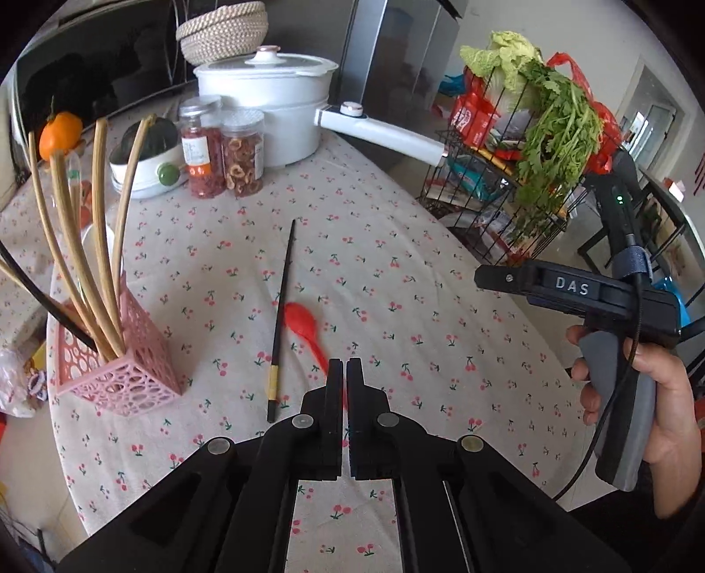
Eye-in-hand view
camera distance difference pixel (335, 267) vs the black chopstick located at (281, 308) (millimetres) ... 45
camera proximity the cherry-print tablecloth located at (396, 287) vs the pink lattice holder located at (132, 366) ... pink lattice holder
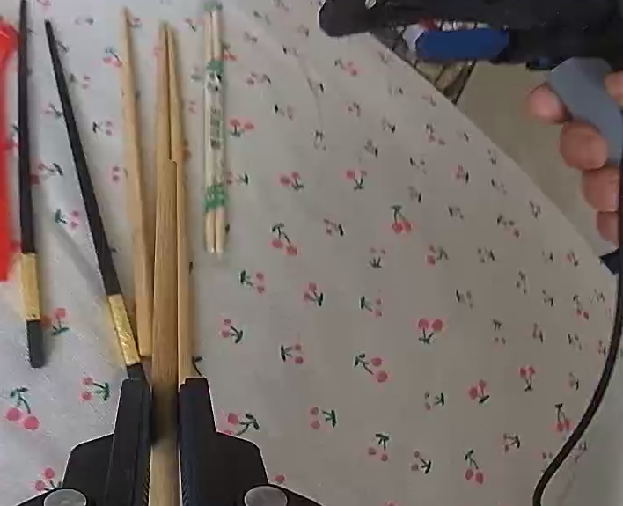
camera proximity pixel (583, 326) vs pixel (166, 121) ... pixel (166, 121)
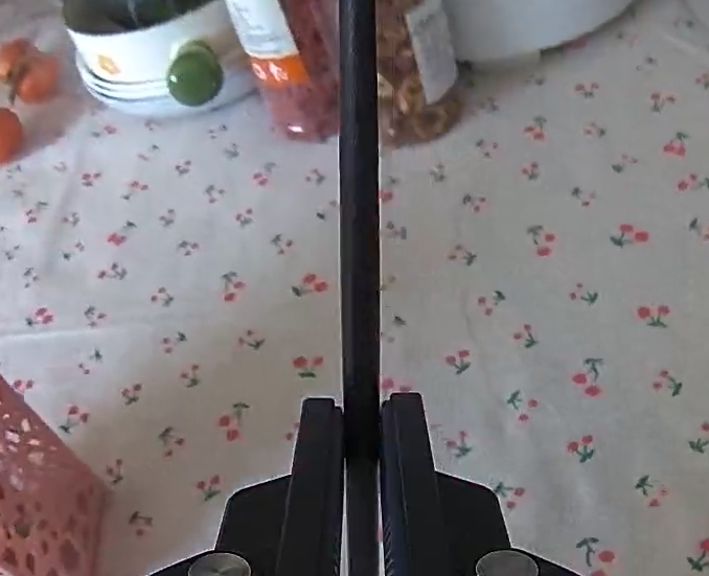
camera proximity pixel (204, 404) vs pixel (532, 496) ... pixel (532, 496)
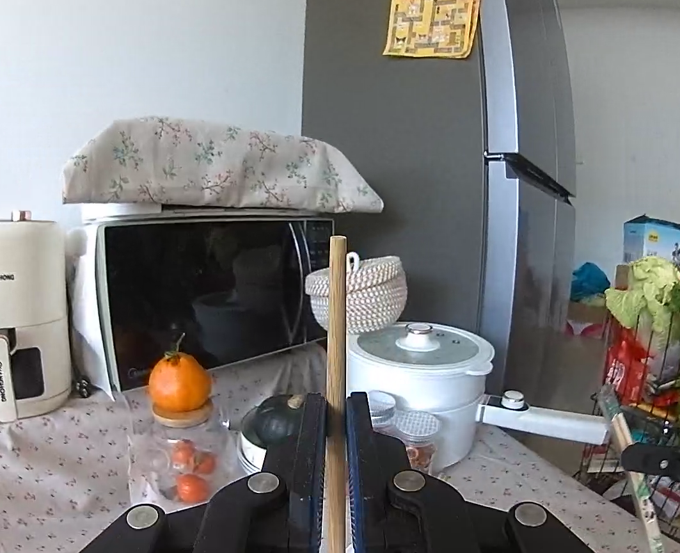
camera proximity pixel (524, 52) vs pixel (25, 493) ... pixel (25, 493)
